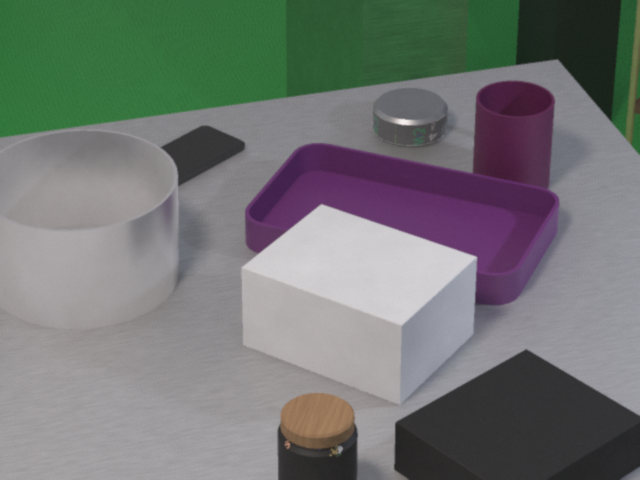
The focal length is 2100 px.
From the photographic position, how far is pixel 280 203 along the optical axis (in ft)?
7.43

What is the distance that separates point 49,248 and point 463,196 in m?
0.49

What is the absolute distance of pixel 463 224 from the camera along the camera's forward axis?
2.23 meters

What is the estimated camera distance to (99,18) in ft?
14.96

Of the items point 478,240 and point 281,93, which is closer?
point 478,240

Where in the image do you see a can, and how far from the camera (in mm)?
(410, 117), 2362 mm

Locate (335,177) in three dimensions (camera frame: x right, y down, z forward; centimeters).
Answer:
(1.7, -6.9, 231.3)

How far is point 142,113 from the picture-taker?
4.20 m

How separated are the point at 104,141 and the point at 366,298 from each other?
38.1cm

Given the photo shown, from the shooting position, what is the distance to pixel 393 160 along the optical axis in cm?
228.2

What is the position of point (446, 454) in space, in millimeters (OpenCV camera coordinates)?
(109, 185, 1813)

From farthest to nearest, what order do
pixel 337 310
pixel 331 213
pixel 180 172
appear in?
pixel 180 172, pixel 331 213, pixel 337 310

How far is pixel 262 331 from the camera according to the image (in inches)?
79.59

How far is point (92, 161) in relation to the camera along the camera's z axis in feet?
7.19

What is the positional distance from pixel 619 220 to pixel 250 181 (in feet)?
1.32

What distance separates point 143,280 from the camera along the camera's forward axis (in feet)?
6.79

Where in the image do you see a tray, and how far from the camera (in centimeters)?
(415, 207), 225.9 centimeters

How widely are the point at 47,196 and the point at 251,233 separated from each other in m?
0.22

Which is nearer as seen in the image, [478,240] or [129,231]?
[129,231]
